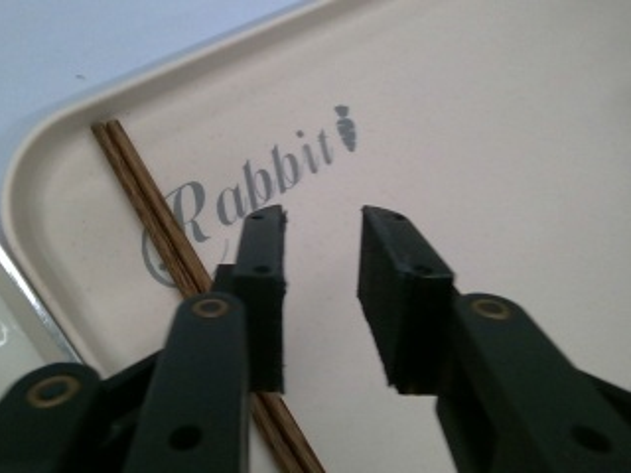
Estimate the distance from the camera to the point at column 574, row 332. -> About 0.212 m.
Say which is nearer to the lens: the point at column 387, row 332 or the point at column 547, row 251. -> The point at column 387, row 332.
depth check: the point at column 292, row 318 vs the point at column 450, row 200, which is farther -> The point at column 450, row 200.
